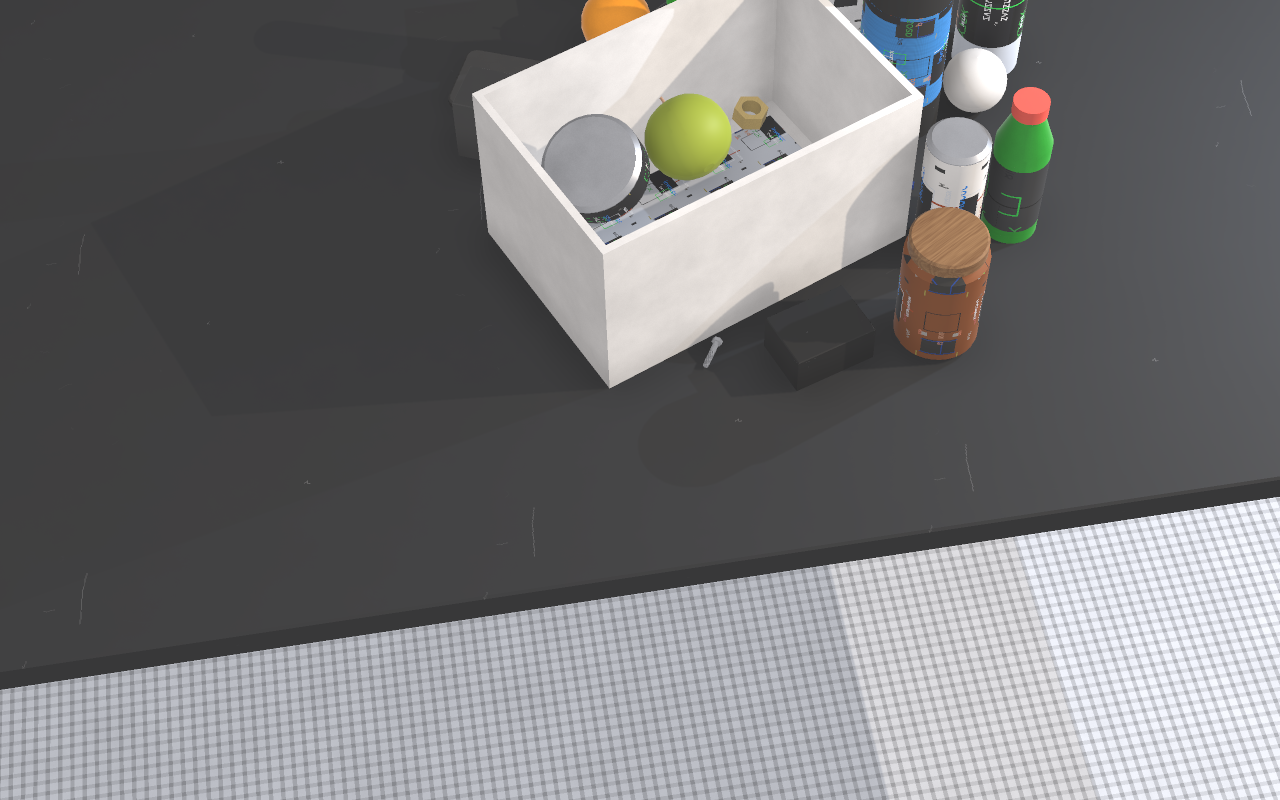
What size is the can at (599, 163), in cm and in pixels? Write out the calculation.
Physical span ≈ 8.9 cm
Opposite edges: (566, 123), (634, 206)
Apparent span = √((634 - 566)² + (206 - 123)²) = 107 px
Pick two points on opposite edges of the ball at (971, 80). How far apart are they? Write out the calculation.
Physical span ≈ 5.5 cm
Opposite edges: (943, 80), (1006, 80)
Apparent span = 1006 - 943 = 63 px
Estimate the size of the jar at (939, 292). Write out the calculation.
Physical span ≈ 12.9 cm
Opposite edges: (929, 358), (954, 208)
Apparent span = √((954 - 929)² + (358 - 208)²) = 152 px
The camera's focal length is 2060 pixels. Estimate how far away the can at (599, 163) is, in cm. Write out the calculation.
Distance from the camera = focal length × physical span / apparent span = 2060 × 8.9 / 107 = 171.3 cm
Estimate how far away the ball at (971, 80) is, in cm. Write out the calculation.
Distance from the camera = focal length × physical span / apparent span = 2060 × 5.5 / 63 = 179.8 cm
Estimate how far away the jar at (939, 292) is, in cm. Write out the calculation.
Distance from the camera = focal length × physical span / apparent span = 2060 × 12.9 / 152 = 174.8 cm
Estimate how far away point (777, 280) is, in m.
1.710
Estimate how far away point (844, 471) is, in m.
1.632
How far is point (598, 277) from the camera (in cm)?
157.9
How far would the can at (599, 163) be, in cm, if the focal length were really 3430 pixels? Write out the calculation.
Distance from the camera = focal length × physical span / apparent span = 3430 × 8.9 / 107 = 285.3 cm
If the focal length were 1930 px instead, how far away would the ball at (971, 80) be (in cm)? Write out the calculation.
Distance from the camera = focal length × physical span / apparent span = 1930 × 5.5 / 63 = 168.5 cm
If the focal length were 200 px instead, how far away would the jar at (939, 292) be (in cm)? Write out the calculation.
Distance from the camera = focal length × physical span / apparent span = 200 × 12.9 / 152 = 17.0 cm
